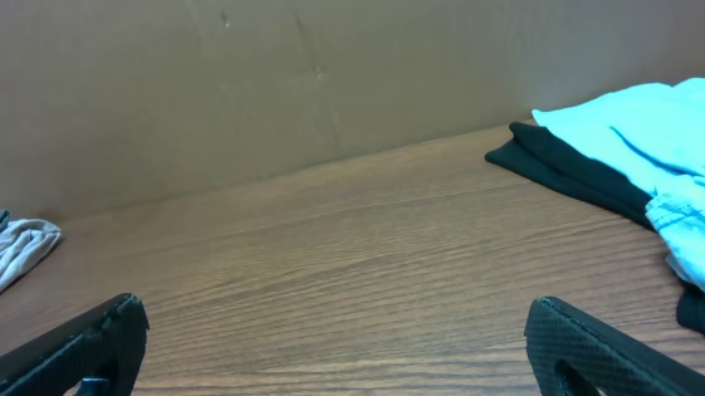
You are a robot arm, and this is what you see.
range to the black fabric at column 704, row 316 from gripper tips (m): 0.29
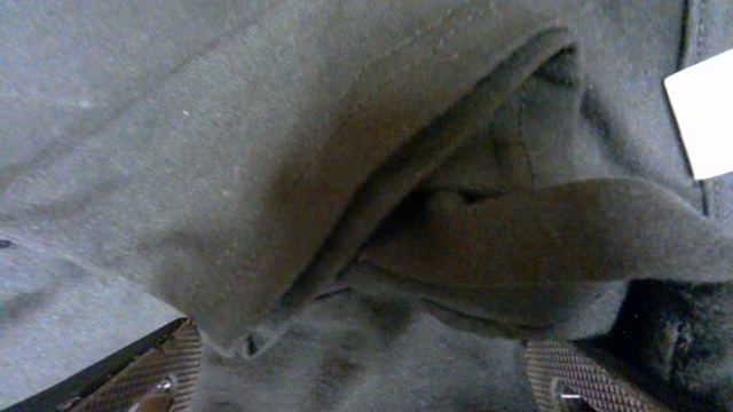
range to the white tag from gripper tips (m): 0.11
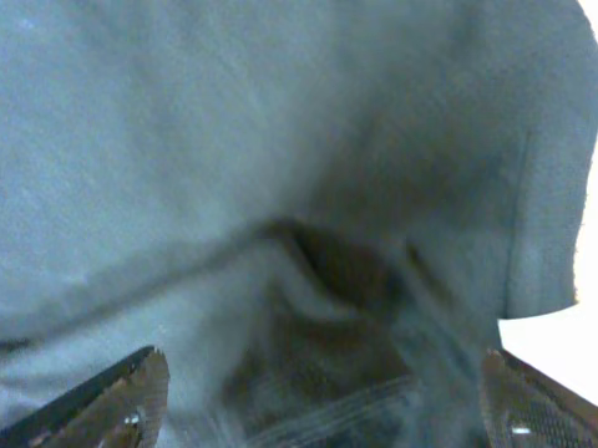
range to the cloth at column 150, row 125 from gripper tips (m): 0.11
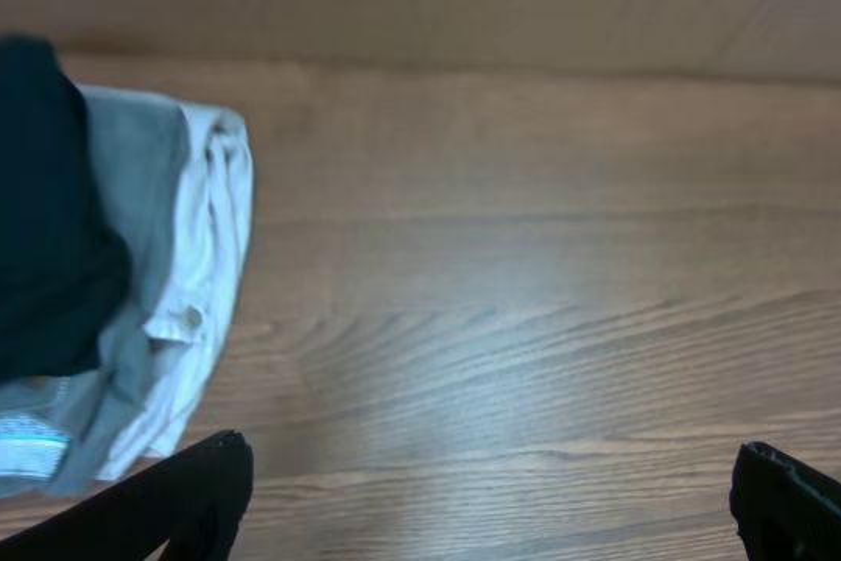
range to the black fabric at column 63, row 259 from gripper tips (m): 0.31
